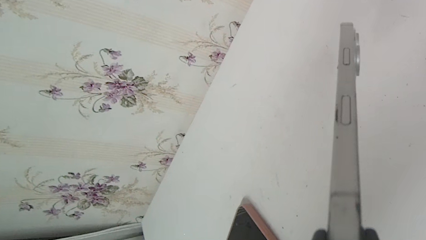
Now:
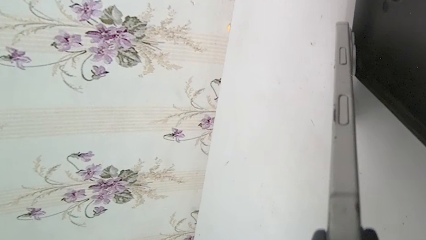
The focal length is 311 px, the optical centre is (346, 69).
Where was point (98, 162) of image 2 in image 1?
[121, 62]
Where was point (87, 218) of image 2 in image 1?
[92, 112]
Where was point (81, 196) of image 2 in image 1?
[96, 89]
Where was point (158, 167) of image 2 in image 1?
[165, 83]
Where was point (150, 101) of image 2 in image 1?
[180, 23]
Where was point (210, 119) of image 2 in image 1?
[220, 54]
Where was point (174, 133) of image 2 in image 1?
[189, 56]
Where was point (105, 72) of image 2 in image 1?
out of view
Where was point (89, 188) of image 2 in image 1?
[105, 84]
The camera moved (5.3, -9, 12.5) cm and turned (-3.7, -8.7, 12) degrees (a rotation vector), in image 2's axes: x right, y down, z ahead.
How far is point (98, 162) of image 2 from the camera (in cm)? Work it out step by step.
Same point in image 1: (121, 62)
Lens distortion: small, but non-square pixels can throw off triangulation
Depth ≈ 40.5 cm
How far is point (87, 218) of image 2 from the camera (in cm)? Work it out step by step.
Same point in image 1: (92, 112)
Lens distortion: small, but non-square pixels can throw off triangulation
Depth ≈ 43.6 cm
